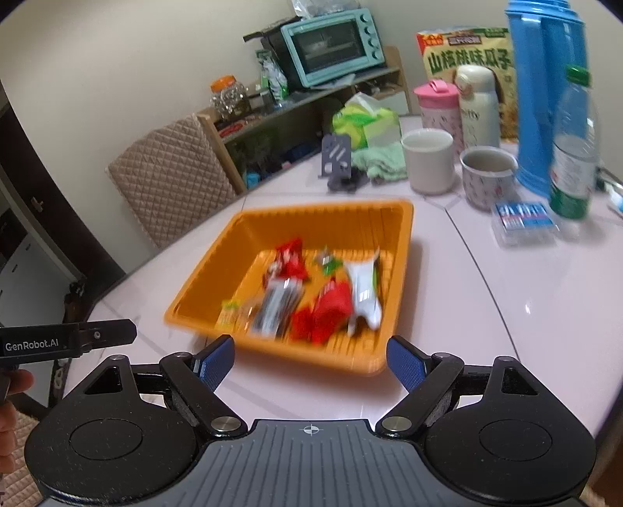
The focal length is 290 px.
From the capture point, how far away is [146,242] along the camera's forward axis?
1.349 meters

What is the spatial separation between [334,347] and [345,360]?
8.4 centimetres

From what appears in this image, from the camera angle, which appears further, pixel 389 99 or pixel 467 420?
pixel 389 99

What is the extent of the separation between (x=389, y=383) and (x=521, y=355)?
0.140 m

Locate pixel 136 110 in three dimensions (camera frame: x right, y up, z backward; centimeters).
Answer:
(-78.2, 71.4, -99.2)

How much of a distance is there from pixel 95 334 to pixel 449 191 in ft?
1.604

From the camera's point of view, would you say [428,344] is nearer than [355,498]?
No

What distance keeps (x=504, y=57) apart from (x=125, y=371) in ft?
2.140

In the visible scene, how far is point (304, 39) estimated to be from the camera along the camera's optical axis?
2.994ft

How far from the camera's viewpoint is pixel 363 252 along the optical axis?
38.9cm

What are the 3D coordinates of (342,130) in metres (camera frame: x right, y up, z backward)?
(0.073, 0.316, -0.607)

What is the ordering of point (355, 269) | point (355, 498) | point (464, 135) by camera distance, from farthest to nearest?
point (464, 135) → point (355, 269) → point (355, 498)

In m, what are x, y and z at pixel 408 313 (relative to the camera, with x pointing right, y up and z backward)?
(0.108, -0.049, -0.307)

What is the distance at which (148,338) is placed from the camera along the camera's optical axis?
1.369 ft

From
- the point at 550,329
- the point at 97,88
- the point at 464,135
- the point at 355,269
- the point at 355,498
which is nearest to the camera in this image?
the point at 355,498

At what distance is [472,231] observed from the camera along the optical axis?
0.352 meters

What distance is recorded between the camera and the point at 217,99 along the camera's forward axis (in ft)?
3.348

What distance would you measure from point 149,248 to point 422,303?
57.09 inches

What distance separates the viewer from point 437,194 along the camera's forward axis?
0.427 metres

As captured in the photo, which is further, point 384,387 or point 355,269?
point 355,269

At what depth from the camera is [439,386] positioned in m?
0.070

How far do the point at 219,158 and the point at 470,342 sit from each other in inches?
42.53

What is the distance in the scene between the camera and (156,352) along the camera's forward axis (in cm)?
39.0
